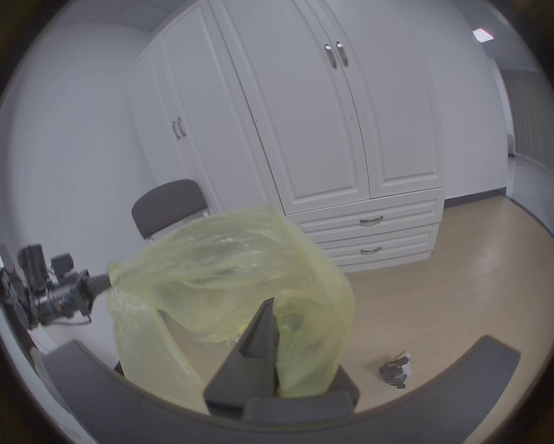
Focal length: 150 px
<question>What's the front-to-back distance from the surface at (342,101) to the surface at (311,205), relative to the camera (cm)?</question>
<answer>About 23 cm</answer>
<question>Along the viewing direction, how far away is the surface at (407,212) (cm)?</question>
<answer>About 55 cm</answer>
<question>Compared to the surface at (284,106), how much farther from the lens is the surface at (311,213) (cm)?</question>
<answer>About 19 cm</answer>
